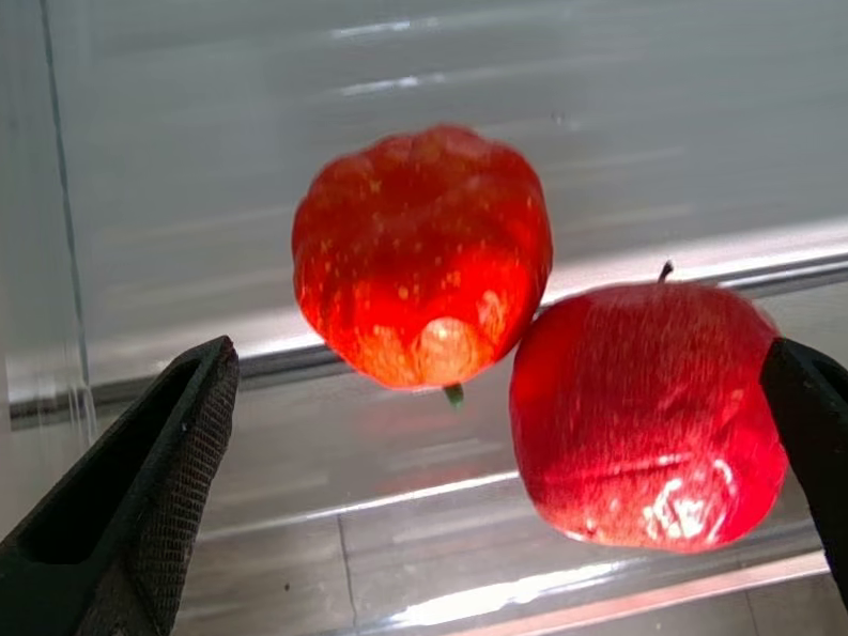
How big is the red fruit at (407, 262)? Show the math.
True size ≈ 7.3 cm
Endpoints: (294, 284), (548, 235)
Apparent size = √((548 - 294)² + (284 - 235)²) = 259 px
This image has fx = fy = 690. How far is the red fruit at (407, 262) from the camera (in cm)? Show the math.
Depth = focal length · true size / apparent size = 690 · 7.3 / 259 = 19.4 cm
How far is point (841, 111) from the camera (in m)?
0.28
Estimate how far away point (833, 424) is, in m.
0.10
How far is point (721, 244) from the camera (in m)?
0.28
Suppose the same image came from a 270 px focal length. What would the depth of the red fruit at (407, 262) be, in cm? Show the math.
Depth = focal length · true size / apparent size = 270 · 7.3 / 259 = 7.6 cm
